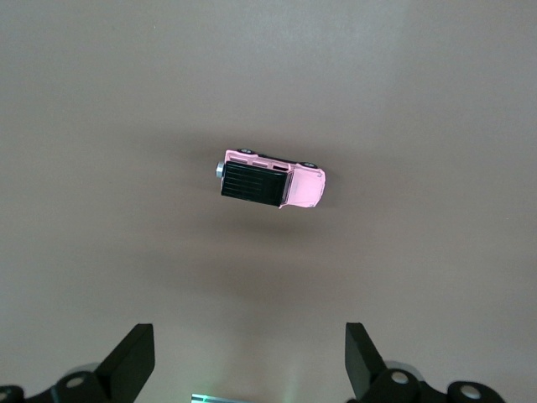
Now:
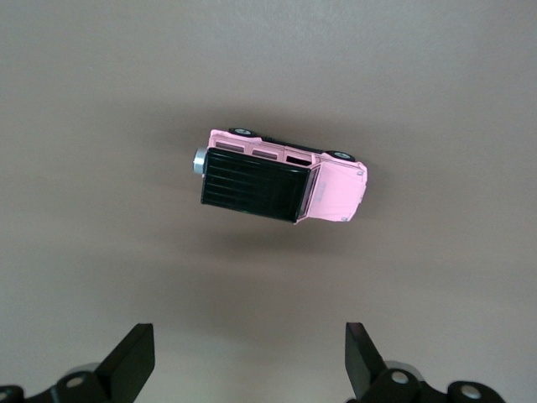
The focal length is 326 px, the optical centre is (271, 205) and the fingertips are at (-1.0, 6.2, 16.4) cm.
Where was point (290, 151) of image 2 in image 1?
[275, 162]
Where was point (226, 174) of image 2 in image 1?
[237, 176]
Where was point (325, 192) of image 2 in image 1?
[298, 188]
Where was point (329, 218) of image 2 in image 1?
[301, 205]
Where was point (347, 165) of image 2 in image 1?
[311, 171]
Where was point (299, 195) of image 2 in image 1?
[281, 189]
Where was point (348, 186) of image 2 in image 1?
[312, 184]
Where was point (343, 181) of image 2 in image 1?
[309, 181]
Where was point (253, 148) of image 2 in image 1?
[253, 161]
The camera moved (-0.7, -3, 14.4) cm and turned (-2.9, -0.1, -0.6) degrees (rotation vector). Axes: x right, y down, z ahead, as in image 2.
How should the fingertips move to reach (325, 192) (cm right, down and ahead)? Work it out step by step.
Match in image 1: (298, 188)
Lens distortion: small
Corrected for the turn = (298, 188) rotated by (2.9, 0.1, 0.6) degrees = (299, 172)
Disparity in x = 299 − 325 = -26 px
Pixels from centre = 299 − 271 = 28 px
Depth = (focal length × move right − pixels from centre × move ahead) ÷ disparity = (326 × (-0.7) − 28 × 14.4) ÷ (-26) = (-228.2 − 403.2) ÷ (-26) = -631.4 ÷ (-26) = 24.3 cm
Right of the camera = (x − centre x) × depth ÷ focal length = (325 − 271) × 24.3 ÷ 326 = 4.0 cm
Down from the camera = (y − centre y) × depth ÷ focal length = (192 − 205) × 24.3 ÷ 326 = -1.0 cm
From the fingertips = (right, down, depth) − fingertips = (4.0, -1.0, 24.3) − (-1.0, 6.2, 16.4) = (5.0, -7.2, 7.9) cm
Between the fingers? no
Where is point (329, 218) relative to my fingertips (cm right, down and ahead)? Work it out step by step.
Match in image 1: (301, 205)
Lens distortion: small
Corrected for the turn = (301, 205) rotated by (2.9, 0.1, 0.6) degrees = (302, 189)
Disparity in y = 189 − 218 = -29 px
Pixels from centre = 189 − 205 = -16 px
Depth = (focal length × move down − pixels from centre × move ahead) ÷ disparity = (326 × (-3) − (-16) × 14.4) ÷ (-29) = (-978 − (-230.4)) ÷ (-29) = -747.6 ÷ (-29) = 25.8 cm
Right of the camera = (x − centre x) × depth ÷ focal length = (329 − 271) × 25.8 ÷ 326 = 4.6 cm
Down from the camera = (y − centre y) × depth ÷ focal length = (218 − 205) × 25.8 ÷ 326 = 1.0 cm
From the fingertips = (right, down, depth) − fingertips = (4.6, 1.0, 25.8) − (-1.0, 6.2, 16.4) = (5.6, -5.2, 9.4) cm
Between the fingers? no
